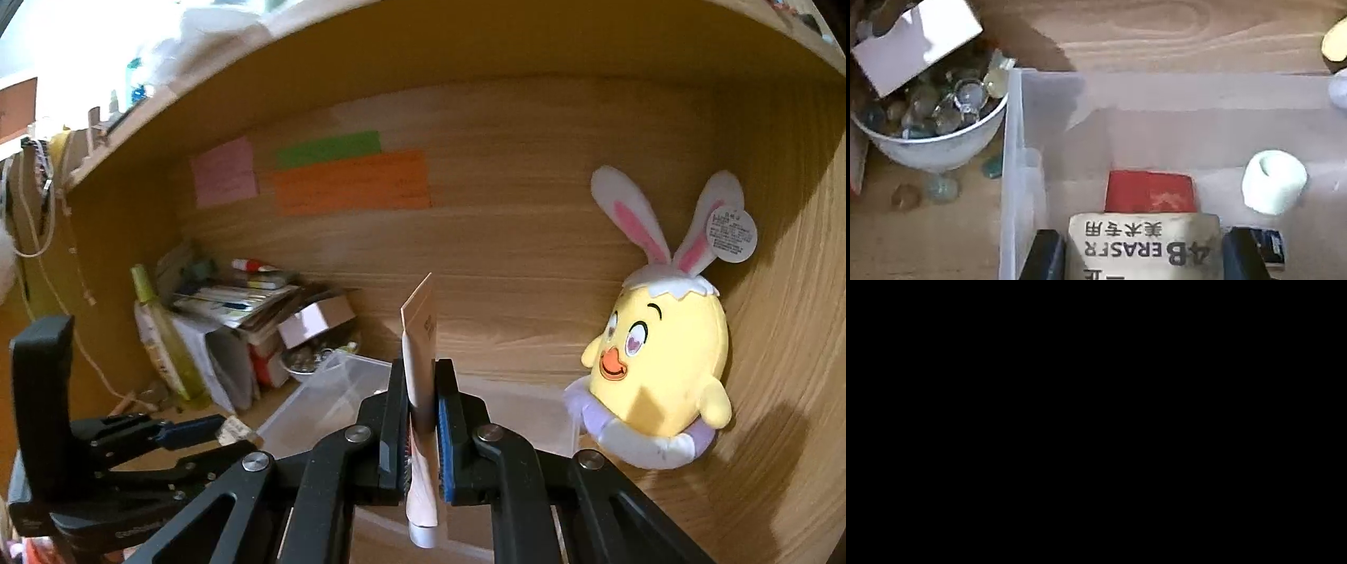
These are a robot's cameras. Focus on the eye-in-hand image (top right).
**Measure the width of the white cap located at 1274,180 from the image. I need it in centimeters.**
Close to 4.0 cm.

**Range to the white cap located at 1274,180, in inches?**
Estimated at 11.9 in.

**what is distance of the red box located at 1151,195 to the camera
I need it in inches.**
The depth is 11.9 in.

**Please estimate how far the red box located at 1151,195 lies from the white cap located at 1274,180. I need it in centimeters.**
Around 7.8 cm, point to point.

